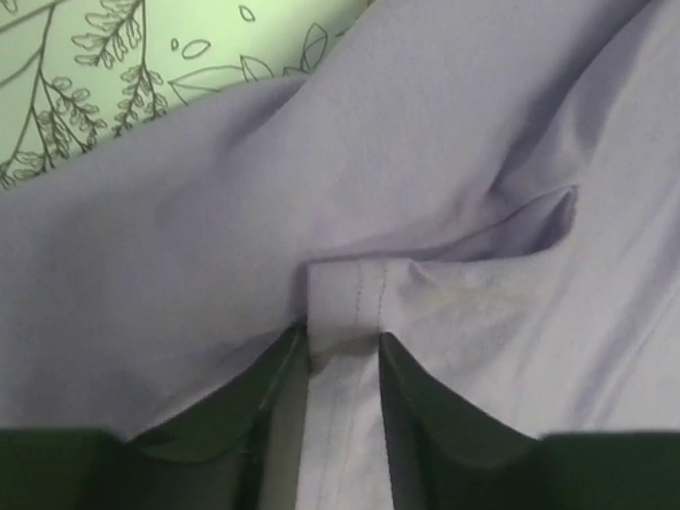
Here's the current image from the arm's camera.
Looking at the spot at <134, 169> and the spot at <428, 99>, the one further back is the spot at <428, 99>.
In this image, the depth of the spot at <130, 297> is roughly 4.9 inches.
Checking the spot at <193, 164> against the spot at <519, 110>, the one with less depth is the spot at <193, 164>.
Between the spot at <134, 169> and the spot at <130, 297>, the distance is 1.2 inches.
